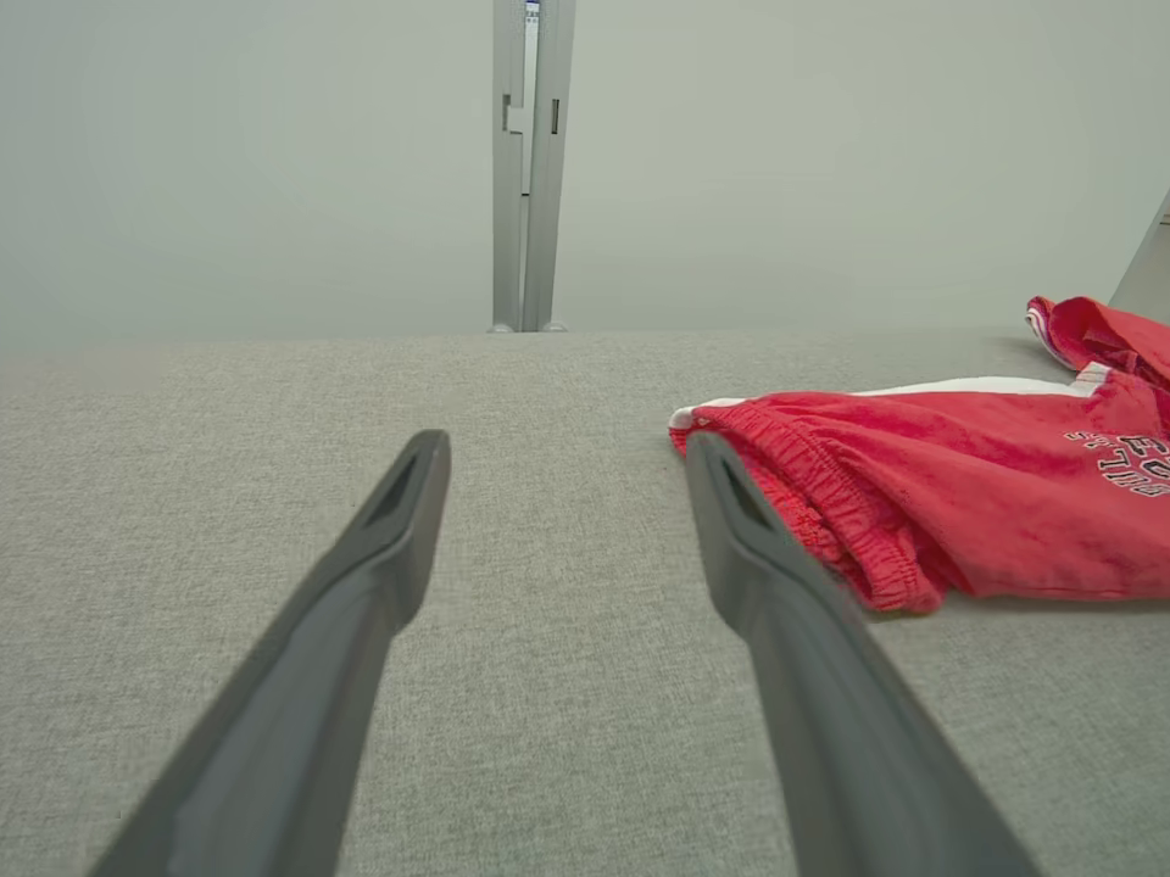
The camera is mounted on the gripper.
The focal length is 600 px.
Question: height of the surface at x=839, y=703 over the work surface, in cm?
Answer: about 13.0 cm

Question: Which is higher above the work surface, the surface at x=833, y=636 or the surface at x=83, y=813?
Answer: the surface at x=833, y=636

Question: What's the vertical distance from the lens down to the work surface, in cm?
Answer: about 18.7 cm

